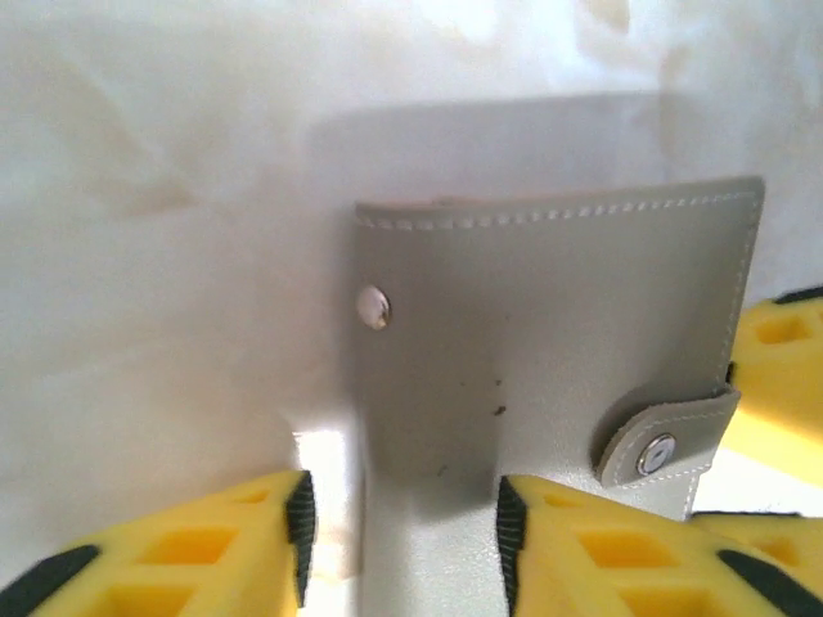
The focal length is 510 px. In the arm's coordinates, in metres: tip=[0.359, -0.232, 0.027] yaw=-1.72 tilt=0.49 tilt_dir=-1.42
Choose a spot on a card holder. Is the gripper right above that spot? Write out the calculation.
Card holder: at (553, 347)
Spot straight below the gripper: (407, 497)
Offset right in the image ~ 0.024 m
Offset up in the image ~ 0.029 m
Image right, in the arm's axes = (cos(yaw), sin(yaw)) = (cos(-1.72), sin(-1.72)) = (-0.149, -0.989)
Image up, in the arm's axes = (-sin(yaw), cos(yaw)) = (0.989, -0.149)
Move = offset right * image right + offset up * image up = 0.024 * (-0.149, -0.989) + 0.029 * (0.989, -0.149) = (0.025, -0.028) m
New position = tip + move = (0.359, -0.232) + (0.025, -0.028) = (0.384, -0.260) m
Length of the move = sqrt(0.025**2 + (-0.028)**2) = 0.038 m
Lined up (within 0.02 m)? 0.038 >= 0.02, so no
